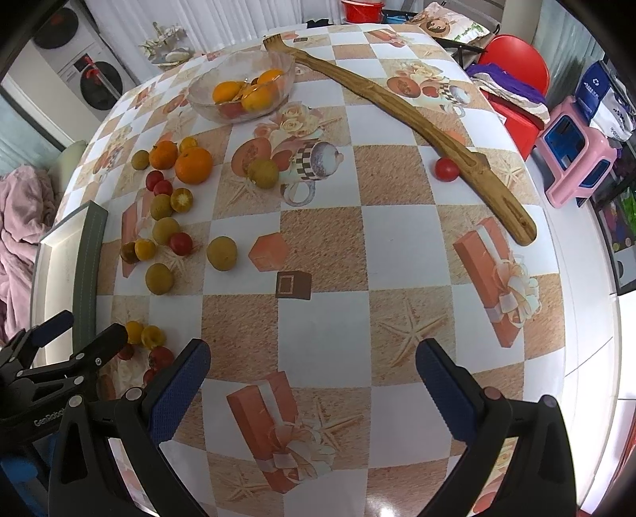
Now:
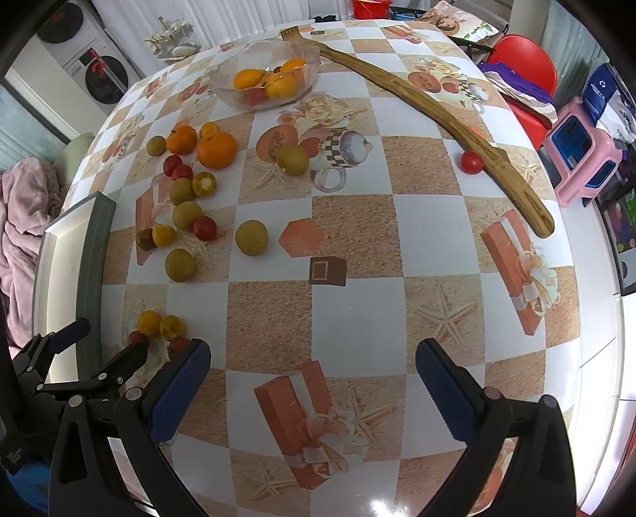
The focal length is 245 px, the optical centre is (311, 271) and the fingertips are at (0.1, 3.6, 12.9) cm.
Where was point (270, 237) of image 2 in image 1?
[240, 252]
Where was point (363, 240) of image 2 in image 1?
[329, 254]
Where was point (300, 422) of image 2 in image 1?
[269, 429]
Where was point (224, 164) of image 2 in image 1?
[200, 180]
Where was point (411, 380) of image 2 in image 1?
[376, 393]
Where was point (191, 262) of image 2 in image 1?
[169, 276]
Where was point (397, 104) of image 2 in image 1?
[373, 111]
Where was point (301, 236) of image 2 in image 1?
[269, 250]
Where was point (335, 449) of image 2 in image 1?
[303, 456]
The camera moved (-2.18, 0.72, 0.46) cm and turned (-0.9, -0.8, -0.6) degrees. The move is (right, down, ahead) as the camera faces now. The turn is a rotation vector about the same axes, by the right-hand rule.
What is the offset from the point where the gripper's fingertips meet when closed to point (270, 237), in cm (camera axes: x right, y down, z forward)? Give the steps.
In image 1: (240, 252)
Lens distortion: too large to triangulate
Depth ≈ 18.2 cm
Right of the camera = (x − centre x) × depth / focal length = (270 − 311) × 18.2 / 245 = -3.0 cm
Down from the camera = (y − centre y) × depth / focal length = (237 − 271) × 18.2 / 245 = -2.5 cm
From the fingertips = (right, down, depth) − fingertips = (-3.0, -2.5, 18.2) − (0.1, 3.6, 12.9) = (-3.1, -6.1, 5.3) cm
Between the fingers? no
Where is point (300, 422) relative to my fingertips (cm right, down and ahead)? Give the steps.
In image 1: (269, 429)
Lens distortion: too large to triangulate
Depth ≈ 14.5 cm
Right of the camera ≈ -0.8 cm
Down from the camera ≈ 10.3 cm
From the fingertips = (right, down, depth) − fingertips = (-0.8, 10.3, 14.5) − (0.1, 3.6, 12.9) = (-0.9, 6.7, 1.6) cm
Between the fingers? no
